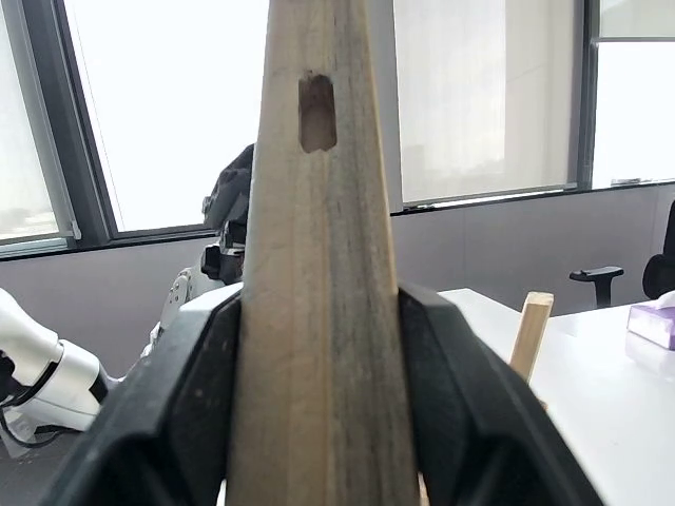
For this image, determine the depth of the spot at 602,400.
[A] 23 cm
[B] 48 cm
B
Looking at this photo, what's the depth of the spot at 650,443?
[A] 39 cm
[B] 19 cm
A
What's the straight distance from the spot at 650,443 over to the spot at 328,53?
[A] 31 cm
[B] 58 cm
B
Compute the depth of the spot at 268,49 in camera coordinates.
[A] 7 cm
[B] 11 cm
[C] 4 cm
B
Compute the depth of the spot at 287,316 in camera coordinates.
[A] 8 cm
[B] 2 cm
[C] 4 cm
A
